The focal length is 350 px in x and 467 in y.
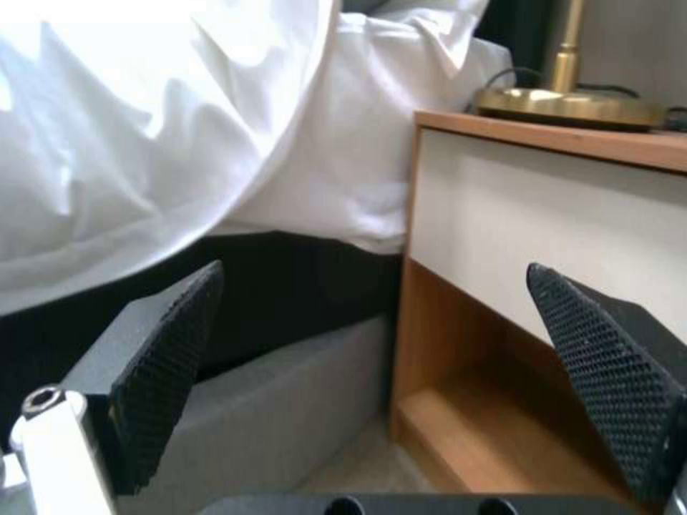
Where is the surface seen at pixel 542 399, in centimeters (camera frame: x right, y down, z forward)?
(34.3, 18.5, 60.1)

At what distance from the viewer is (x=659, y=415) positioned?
0.072m

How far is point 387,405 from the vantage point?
63.9 cm

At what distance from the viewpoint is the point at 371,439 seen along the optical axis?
1.958 feet

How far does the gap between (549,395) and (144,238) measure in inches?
25.58

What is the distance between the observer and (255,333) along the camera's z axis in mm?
439

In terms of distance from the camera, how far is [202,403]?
0.406 metres

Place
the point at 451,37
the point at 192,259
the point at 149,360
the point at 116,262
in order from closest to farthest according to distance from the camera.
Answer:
1. the point at 149,360
2. the point at 116,262
3. the point at 192,259
4. the point at 451,37

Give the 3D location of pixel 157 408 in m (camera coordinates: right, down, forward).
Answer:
(-0.044, 0.027, 0.083)

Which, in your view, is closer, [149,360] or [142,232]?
[149,360]

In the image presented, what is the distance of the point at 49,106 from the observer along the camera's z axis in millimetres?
246

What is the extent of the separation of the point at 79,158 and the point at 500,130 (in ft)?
1.206

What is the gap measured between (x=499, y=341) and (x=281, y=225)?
506mm

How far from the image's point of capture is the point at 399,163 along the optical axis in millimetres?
463

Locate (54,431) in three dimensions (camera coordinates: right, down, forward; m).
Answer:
(-0.052, 0.023, 0.062)

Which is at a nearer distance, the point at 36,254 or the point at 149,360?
the point at 149,360

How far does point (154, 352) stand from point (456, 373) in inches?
24.64

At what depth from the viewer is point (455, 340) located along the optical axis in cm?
61.1

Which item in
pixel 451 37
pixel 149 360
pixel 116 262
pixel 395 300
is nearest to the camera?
pixel 149 360

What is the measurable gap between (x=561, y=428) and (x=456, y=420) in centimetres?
17.0

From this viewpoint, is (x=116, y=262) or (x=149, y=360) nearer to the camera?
(x=149, y=360)

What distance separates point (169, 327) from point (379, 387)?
1.820 feet

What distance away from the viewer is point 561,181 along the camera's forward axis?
0.316 m
